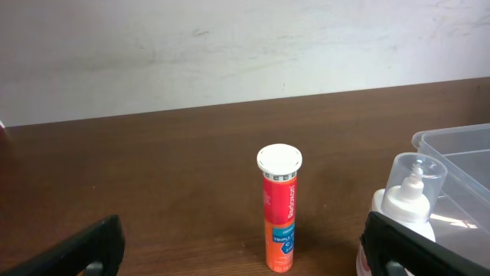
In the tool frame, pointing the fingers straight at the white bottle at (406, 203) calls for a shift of 12.1 cm to the right and 5.4 cm down.
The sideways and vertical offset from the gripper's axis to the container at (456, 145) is 22.8 cm to the right and 5.1 cm down.
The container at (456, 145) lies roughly 28.7 cm from the fingertips.
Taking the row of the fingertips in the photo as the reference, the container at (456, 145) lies above it.
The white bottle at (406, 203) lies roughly 15.2 cm from the fingertips.
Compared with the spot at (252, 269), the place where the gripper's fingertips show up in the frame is higher.
